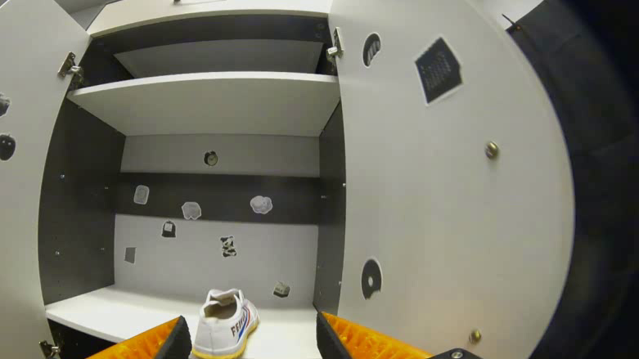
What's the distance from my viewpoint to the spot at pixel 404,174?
About 19.4 cm
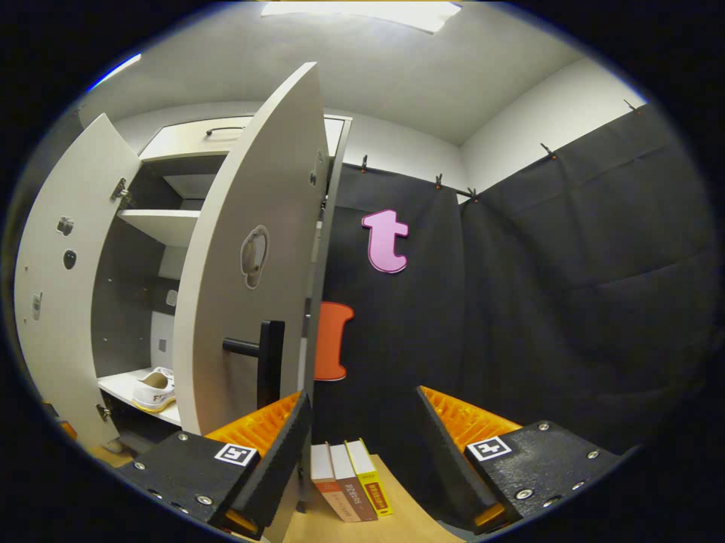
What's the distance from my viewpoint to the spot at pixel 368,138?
About 164.7 cm
